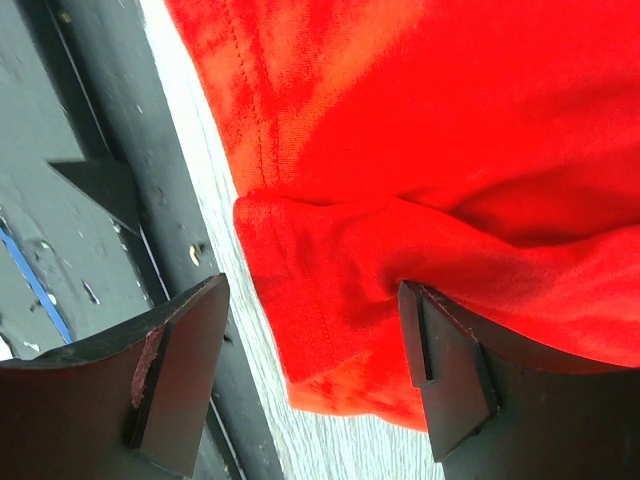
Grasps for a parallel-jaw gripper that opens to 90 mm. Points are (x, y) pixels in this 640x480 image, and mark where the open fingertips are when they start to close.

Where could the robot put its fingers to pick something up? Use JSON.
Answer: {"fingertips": [[37, 185], [146, 166]]}

